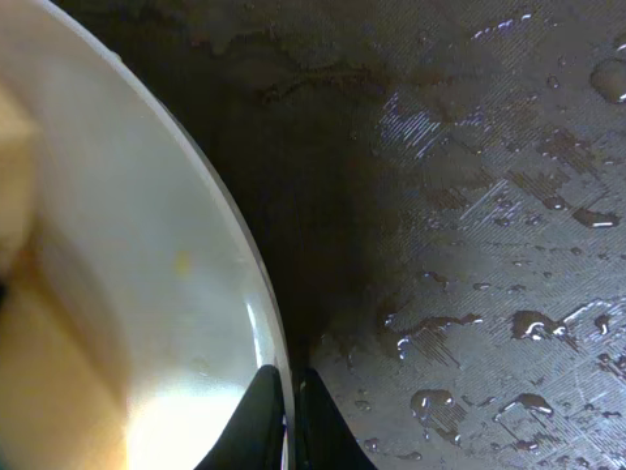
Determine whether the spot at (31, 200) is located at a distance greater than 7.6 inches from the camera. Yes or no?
No.
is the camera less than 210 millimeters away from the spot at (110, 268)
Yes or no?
Yes.
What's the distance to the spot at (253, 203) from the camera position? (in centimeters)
9.2 centimeters.
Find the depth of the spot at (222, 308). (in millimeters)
96 millimeters.
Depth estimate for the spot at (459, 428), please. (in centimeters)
9.5 centimeters.
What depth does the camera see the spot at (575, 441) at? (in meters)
0.090 meters.
